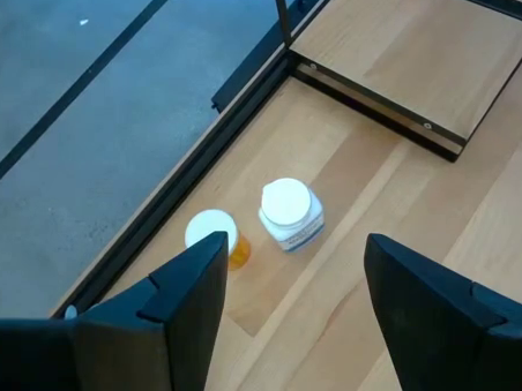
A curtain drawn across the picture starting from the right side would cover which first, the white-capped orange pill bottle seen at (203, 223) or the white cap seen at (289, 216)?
the white cap
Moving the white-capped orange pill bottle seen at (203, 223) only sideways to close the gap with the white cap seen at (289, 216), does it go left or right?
right
